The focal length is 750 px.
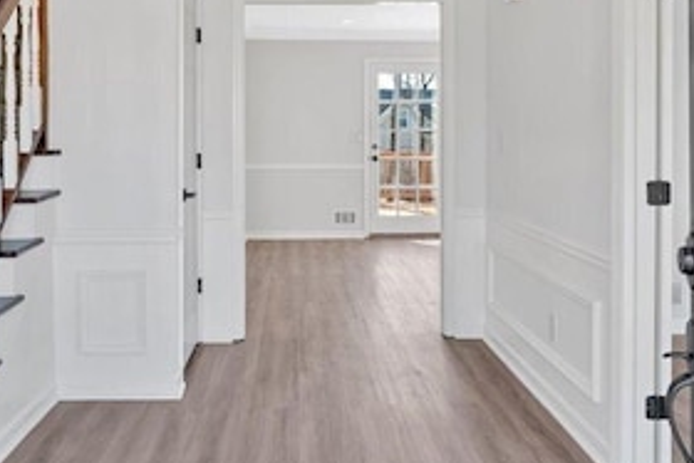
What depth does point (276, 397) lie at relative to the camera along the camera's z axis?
11.7 feet

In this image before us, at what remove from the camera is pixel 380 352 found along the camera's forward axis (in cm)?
428

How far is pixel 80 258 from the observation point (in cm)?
349

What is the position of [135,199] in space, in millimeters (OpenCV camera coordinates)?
(-997, -161, 3471)

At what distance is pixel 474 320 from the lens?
15.0 ft

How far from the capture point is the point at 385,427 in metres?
3.24

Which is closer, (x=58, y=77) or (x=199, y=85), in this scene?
(x=58, y=77)

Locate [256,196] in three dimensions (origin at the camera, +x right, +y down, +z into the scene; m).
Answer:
(-1.06, -0.43, 8.67)

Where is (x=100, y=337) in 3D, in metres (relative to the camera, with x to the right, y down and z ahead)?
(-1.16, 0.48, 3.54)

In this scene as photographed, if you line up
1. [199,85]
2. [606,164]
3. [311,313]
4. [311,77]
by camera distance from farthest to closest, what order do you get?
[311,77], [311,313], [199,85], [606,164]

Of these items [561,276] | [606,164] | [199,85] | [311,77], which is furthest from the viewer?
[311,77]

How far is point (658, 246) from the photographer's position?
8.96 ft

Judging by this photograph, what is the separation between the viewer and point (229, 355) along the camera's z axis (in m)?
4.20

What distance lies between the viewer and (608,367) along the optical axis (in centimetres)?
286

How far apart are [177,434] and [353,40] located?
624 cm

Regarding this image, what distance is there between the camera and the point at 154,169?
3456mm

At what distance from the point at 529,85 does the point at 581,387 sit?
4.62ft

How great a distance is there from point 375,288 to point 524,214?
2.46m

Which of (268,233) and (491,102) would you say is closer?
(491,102)

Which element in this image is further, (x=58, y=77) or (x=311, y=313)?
(x=311, y=313)

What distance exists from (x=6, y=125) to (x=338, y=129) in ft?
19.3

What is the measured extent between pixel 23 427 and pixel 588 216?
2.43 m

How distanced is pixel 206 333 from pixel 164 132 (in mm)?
1433
